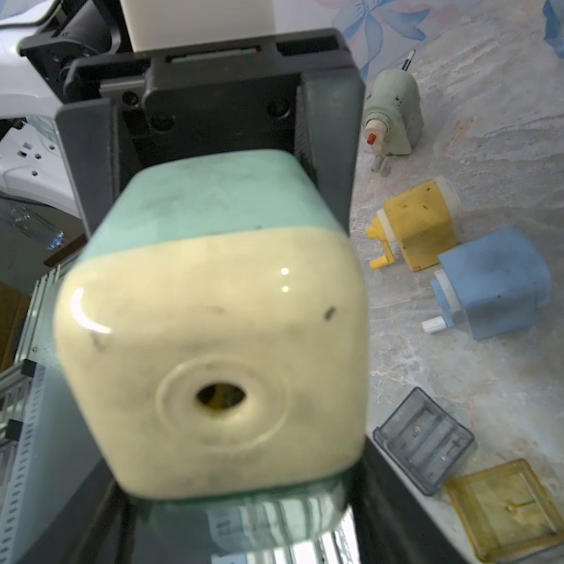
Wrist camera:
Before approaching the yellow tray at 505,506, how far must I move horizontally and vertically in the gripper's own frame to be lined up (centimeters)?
The in-plane displacement from the gripper axis to the yellow tray at 505,506 amounts to 18.9 cm to the right and 18.8 cm down.
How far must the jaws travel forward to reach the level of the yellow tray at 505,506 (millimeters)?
The forward distance from the fingertips along the gripper's pointing direction to the yellow tray at 505,506 is 94 mm.
